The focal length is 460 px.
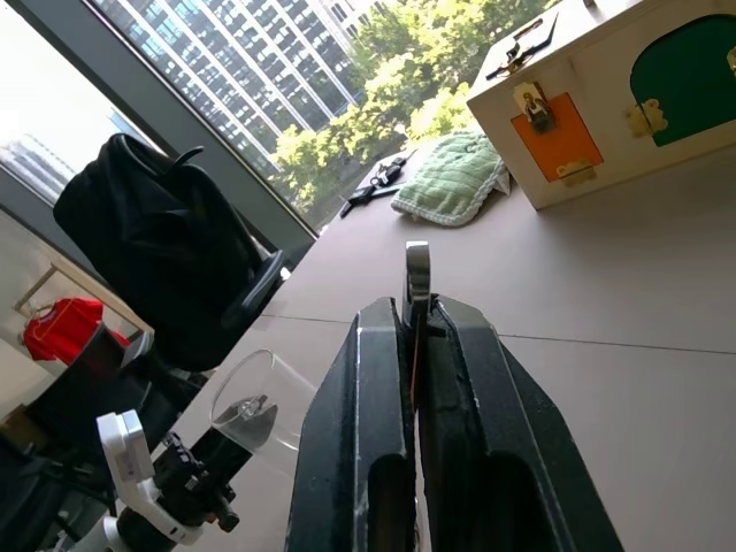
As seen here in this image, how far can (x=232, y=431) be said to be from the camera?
0.969 feet

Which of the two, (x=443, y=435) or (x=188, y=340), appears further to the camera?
(x=188, y=340)

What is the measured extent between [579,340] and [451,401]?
0.262 m

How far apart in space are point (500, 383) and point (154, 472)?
0.302m

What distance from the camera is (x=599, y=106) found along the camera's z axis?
0.335m

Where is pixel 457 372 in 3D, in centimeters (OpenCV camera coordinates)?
(1.4, 1.4, 7.0)

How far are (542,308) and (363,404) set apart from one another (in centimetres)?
30.1

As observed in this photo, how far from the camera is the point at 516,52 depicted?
363 mm

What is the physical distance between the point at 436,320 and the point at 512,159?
35.6 cm

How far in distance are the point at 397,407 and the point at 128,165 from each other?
3.033ft

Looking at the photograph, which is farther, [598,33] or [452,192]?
[452,192]

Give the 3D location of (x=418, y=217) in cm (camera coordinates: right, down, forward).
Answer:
(7.0, -8.1, 58.3)

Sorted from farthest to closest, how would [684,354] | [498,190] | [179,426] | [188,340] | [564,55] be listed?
[188,340] → [179,426] → [498,190] → [564,55] → [684,354]

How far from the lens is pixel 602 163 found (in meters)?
0.366

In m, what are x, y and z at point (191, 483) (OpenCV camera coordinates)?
(-0.110, 0.129, 0.294)

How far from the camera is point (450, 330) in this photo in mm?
80

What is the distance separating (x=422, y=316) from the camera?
7.8 cm

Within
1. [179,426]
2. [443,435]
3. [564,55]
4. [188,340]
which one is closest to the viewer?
[443,435]

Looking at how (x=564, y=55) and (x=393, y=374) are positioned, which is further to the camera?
(x=564, y=55)

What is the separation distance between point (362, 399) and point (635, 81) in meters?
0.348

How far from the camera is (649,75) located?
1.012 ft

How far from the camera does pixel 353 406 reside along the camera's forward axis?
0.064m

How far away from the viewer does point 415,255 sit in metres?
0.080
